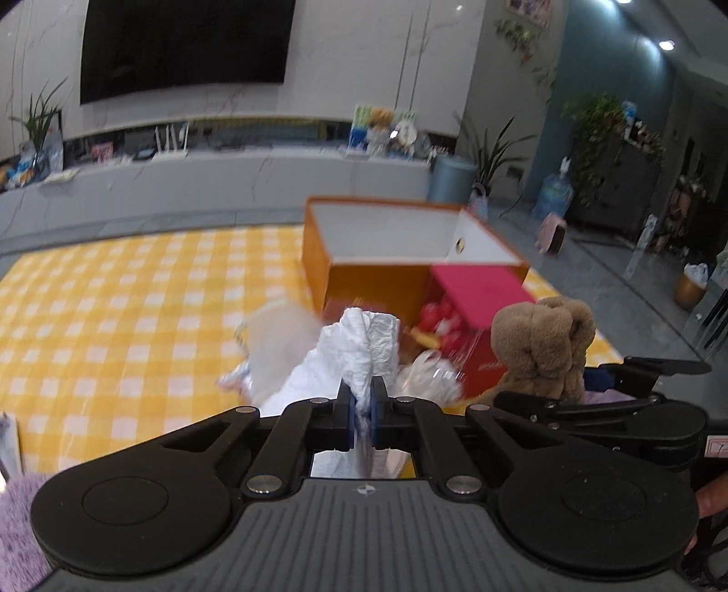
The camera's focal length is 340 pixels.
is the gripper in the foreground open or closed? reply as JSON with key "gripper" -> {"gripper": "closed"}
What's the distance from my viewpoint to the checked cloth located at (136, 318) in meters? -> 0.41
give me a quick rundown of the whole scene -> A black gripper is in the foreground over a table with a yellow and white checked cloth, with white crumpled material, clear plastic and an open orange box with a white interior on it. A second black robot arm or gripper is on the right near a fuzzy brown object. Behind is a room with a big dark screen on a pale wall, a long counter and some potted plants.
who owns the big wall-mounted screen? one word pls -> Unknown
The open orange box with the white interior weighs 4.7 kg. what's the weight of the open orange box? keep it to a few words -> 4.7 kg
